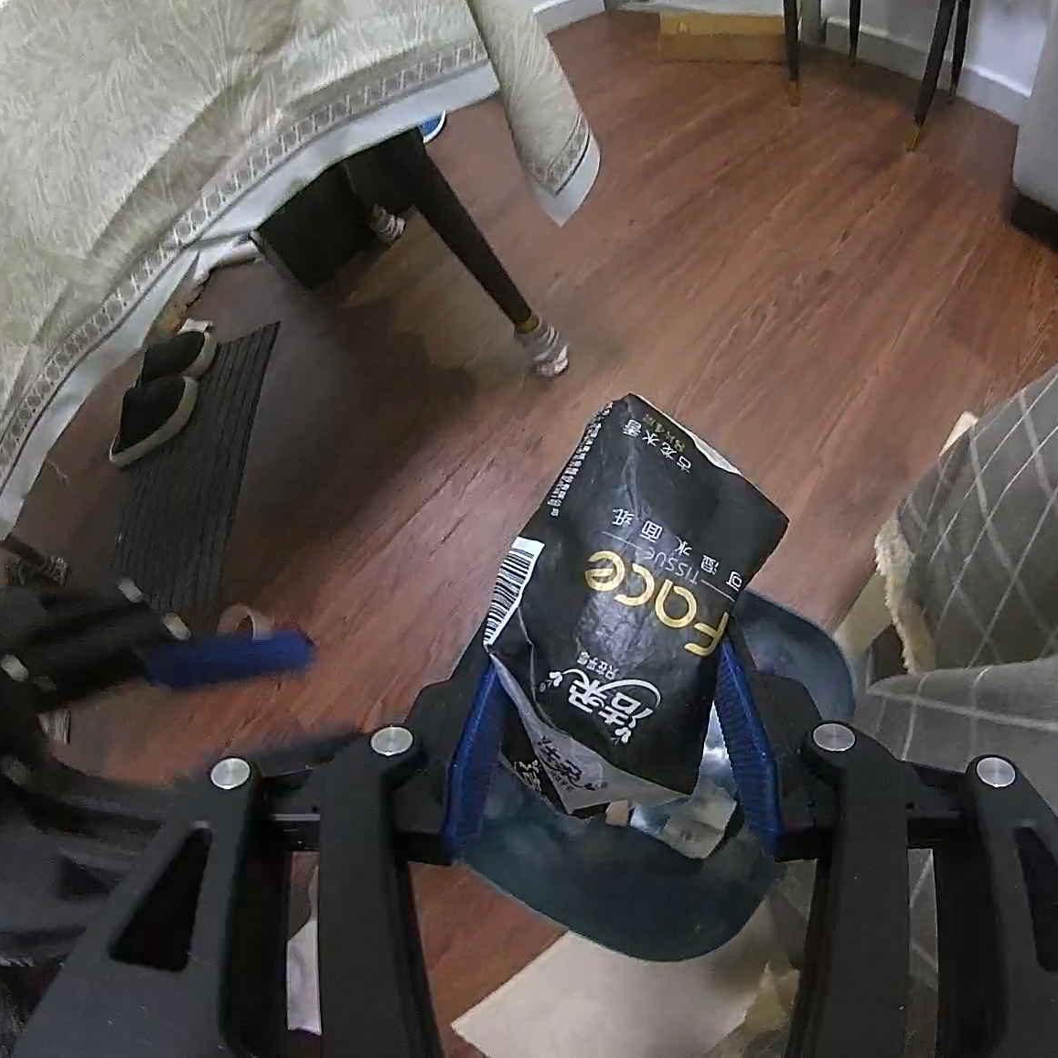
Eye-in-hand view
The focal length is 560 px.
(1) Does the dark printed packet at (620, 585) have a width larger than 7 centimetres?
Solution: no
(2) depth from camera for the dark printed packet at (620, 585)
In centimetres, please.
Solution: around 10.7 centimetres
